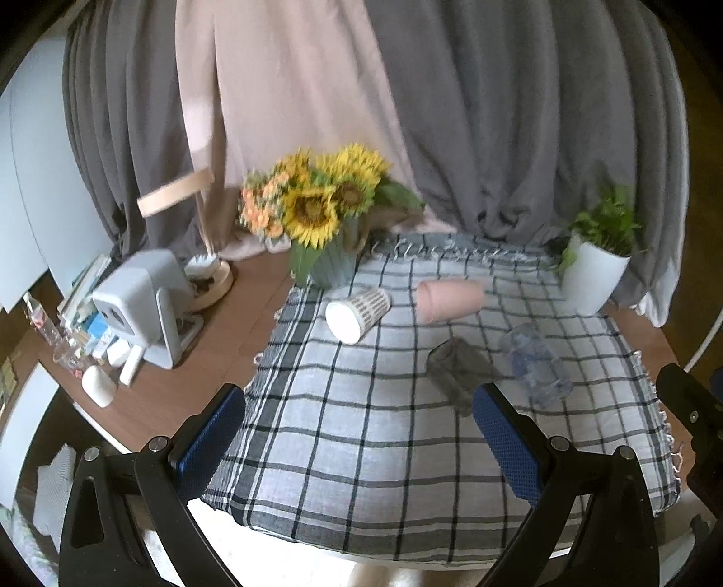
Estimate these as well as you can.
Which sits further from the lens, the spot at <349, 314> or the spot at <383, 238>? the spot at <383, 238>
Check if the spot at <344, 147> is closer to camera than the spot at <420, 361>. no
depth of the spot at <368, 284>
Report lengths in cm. ~56.5 cm
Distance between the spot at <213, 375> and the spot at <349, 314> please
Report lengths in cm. ~25.8 cm
